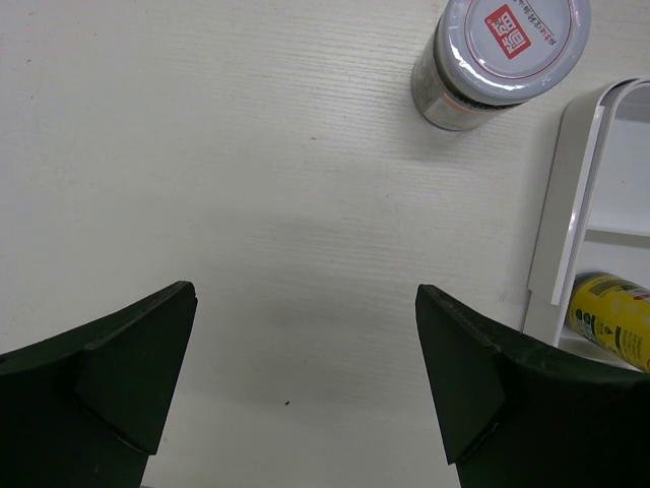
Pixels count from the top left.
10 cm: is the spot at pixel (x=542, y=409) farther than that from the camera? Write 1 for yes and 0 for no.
0

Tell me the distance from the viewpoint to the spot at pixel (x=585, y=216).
22.4 cm

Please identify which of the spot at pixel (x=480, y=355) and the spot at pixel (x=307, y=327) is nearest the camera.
the spot at pixel (x=480, y=355)

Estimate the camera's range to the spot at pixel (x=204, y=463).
32.2 cm

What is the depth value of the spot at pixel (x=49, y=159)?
29.4 cm

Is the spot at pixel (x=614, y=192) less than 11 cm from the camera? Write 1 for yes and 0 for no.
0

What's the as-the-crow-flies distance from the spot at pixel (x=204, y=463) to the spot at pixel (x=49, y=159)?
26.6 cm

